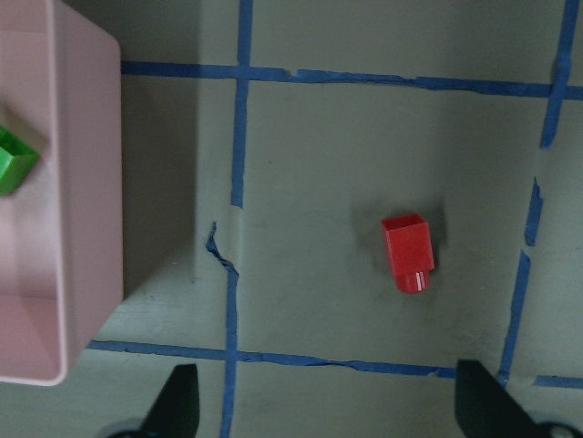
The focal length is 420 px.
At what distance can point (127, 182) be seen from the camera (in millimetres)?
343

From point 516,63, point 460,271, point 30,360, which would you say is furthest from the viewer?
point 460,271

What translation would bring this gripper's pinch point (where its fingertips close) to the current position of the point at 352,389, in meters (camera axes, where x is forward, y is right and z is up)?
(0.215, 0.038, -0.094)

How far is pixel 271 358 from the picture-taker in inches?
14.61

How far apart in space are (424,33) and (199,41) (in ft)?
0.55

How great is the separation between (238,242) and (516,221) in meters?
0.23

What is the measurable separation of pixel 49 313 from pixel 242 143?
0.21 m

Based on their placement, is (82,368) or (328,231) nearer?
(328,231)

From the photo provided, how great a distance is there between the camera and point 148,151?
33.6cm

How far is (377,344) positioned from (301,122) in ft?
0.65

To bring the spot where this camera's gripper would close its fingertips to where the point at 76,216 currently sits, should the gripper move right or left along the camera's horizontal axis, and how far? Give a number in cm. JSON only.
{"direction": "left", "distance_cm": 15.0}

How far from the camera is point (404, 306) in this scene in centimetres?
35.6

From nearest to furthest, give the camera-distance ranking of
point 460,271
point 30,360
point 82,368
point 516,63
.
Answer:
1. point 30,360
2. point 516,63
3. point 460,271
4. point 82,368

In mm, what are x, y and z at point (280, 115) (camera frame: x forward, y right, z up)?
(326, -13, 78)

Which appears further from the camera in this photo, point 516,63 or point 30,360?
point 516,63

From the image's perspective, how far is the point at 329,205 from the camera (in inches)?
13.38

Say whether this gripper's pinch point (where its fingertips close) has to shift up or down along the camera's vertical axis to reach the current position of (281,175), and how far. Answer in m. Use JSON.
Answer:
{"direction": "up", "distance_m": 0.092}

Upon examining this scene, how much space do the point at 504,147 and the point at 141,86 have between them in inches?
11.18

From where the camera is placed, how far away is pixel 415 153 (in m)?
0.33

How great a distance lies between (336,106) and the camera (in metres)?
0.32

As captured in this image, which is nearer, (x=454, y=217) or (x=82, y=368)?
(x=454, y=217)

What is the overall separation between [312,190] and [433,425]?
0.787ft

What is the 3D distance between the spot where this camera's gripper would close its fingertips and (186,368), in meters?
0.05

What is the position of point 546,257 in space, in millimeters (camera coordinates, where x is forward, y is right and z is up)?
(342, 203, -34)

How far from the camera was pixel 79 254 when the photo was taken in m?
0.27

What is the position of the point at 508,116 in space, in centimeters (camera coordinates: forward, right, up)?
(31.9, 16.1, 7.6)

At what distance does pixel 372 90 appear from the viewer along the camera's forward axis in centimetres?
31.9
